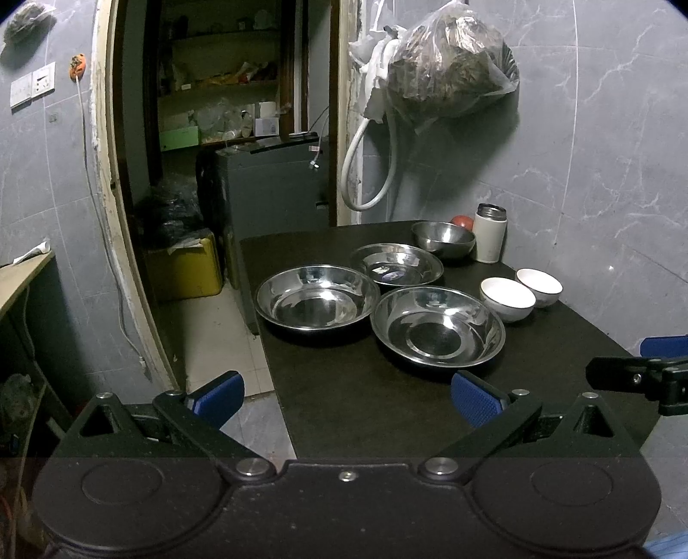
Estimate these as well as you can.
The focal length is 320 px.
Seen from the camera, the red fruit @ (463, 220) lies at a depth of 64.5 cm.
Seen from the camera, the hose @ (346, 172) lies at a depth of 80.6 cm.
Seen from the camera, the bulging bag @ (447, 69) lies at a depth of 45.0 cm.
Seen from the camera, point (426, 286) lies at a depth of 45.2 cm.
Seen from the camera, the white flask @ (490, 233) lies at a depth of 57.7 cm.
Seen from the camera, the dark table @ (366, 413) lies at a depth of 29.8 cm.
